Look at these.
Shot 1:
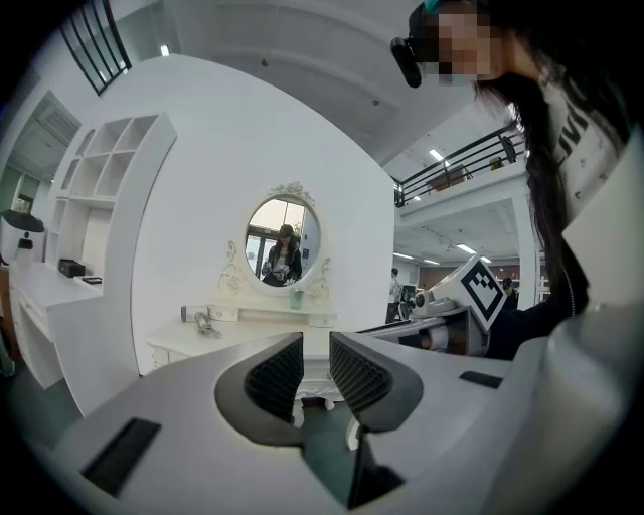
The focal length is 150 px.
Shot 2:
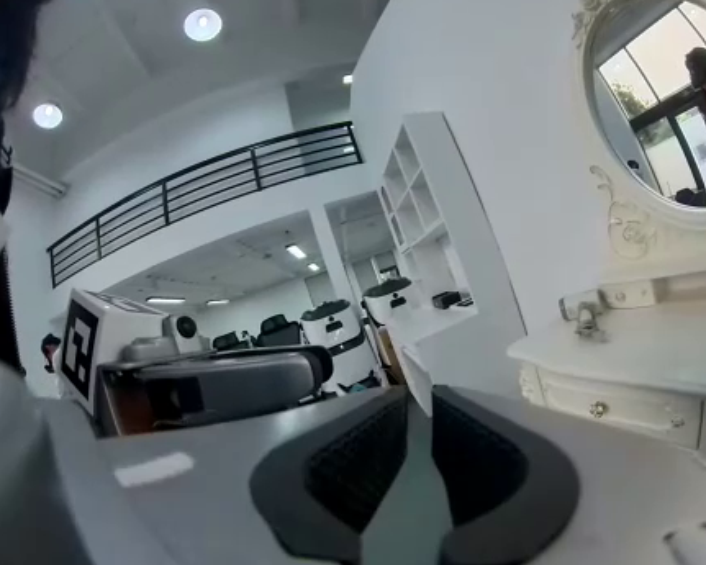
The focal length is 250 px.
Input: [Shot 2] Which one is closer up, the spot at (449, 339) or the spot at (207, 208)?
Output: The spot at (449, 339).
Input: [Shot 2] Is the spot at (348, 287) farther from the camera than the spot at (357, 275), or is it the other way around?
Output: The spot at (357, 275).
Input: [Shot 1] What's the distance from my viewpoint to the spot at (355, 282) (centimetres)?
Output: ~100.5 cm.
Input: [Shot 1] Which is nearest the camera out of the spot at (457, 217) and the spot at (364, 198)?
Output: The spot at (364, 198).
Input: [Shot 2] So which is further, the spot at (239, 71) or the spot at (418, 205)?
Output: The spot at (239, 71).
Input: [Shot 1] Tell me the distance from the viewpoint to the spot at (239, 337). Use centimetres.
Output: ~51.6 cm.
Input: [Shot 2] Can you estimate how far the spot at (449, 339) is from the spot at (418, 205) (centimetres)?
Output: ~80.2 cm.
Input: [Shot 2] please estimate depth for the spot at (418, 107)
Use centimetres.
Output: ~136.7 cm.
